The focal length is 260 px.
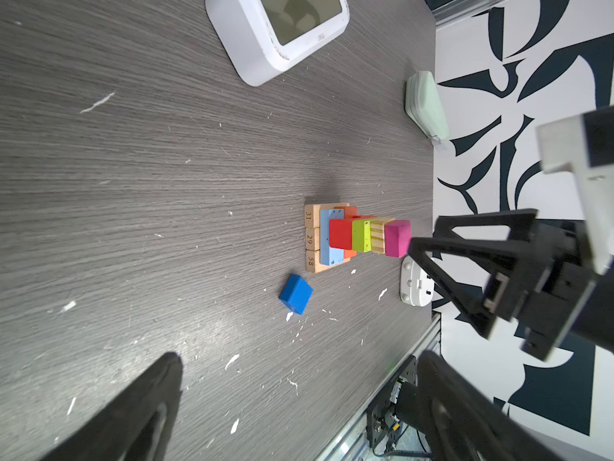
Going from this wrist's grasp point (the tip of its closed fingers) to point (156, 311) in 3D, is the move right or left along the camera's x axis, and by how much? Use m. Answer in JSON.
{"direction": "left", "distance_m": 0.104}

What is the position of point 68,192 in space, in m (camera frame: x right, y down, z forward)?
(-0.140, -0.021, 0.143)

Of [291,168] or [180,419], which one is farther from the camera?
[291,168]

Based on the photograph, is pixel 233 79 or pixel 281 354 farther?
pixel 281 354

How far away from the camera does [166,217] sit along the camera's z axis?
0.185 meters

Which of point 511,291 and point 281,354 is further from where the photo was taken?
point 281,354

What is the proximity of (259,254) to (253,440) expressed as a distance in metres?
0.173

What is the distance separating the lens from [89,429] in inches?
2.40

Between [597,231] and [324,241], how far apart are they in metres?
0.204

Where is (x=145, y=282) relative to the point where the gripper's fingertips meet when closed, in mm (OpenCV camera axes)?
(-109, -13, 81)

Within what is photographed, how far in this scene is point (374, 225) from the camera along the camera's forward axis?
0.860 ft

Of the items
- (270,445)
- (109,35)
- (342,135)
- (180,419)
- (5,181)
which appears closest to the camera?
(5,181)

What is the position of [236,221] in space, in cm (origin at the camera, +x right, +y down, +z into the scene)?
(-6.5, -0.8, 23.1)

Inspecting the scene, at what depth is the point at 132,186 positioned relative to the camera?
167mm

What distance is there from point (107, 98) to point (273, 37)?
0.400 ft

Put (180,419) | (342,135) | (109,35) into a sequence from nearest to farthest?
(109,35)
(180,419)
(342,135)

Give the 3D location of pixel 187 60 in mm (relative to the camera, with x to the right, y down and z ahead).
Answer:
(-92, -123, 189)

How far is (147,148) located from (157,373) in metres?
0.148

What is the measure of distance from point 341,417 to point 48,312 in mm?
378

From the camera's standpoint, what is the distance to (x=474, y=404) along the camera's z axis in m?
0.073

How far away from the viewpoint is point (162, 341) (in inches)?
7.42

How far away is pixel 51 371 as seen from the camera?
0.470ft

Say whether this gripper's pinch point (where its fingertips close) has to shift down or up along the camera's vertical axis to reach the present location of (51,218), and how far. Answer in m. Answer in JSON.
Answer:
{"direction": "up", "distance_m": 0.053}

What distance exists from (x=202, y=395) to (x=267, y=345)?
0.073m

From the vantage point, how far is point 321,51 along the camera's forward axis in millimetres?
312

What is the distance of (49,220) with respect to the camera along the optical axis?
13.8cm

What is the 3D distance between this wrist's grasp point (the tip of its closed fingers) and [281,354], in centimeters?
20.5
